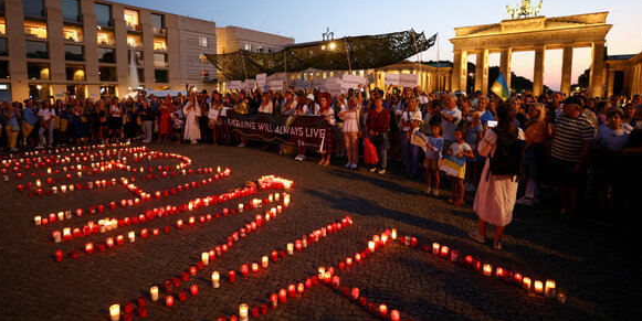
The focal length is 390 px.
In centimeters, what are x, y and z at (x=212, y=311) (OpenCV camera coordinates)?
(-111, 155, 400)

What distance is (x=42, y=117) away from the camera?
1586cm

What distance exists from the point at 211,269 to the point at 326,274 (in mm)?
1496

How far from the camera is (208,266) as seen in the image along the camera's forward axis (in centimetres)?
508

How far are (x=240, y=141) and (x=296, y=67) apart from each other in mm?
6469

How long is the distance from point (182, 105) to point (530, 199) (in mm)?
14784

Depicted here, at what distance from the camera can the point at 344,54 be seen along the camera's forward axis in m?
18.8

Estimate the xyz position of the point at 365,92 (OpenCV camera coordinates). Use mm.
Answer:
(1732, -2695, 15601)

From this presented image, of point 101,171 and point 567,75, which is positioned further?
point 567,75

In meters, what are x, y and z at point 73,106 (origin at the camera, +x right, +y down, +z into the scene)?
(-10.97, -2.40, 17.16)

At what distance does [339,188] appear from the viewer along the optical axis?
9421 mm

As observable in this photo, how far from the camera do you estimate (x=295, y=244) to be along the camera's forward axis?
569 cm

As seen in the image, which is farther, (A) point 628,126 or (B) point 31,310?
(A) point 628,126

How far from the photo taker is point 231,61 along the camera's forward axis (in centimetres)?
2327

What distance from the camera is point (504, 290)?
463 cm

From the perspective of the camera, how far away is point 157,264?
5.12m

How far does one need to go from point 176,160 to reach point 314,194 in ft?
20.9

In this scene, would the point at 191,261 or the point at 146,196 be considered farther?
the point at 146,196

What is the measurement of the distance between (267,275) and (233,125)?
12277mm

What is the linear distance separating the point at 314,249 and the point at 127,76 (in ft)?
198

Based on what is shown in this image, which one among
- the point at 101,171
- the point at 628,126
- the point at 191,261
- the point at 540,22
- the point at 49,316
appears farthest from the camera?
the point at 540,22

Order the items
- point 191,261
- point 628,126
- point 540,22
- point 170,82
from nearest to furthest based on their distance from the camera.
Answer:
point 191,261 < point 628,126 < point 540,22 < point 170,82

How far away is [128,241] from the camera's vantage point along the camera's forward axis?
5982 mm
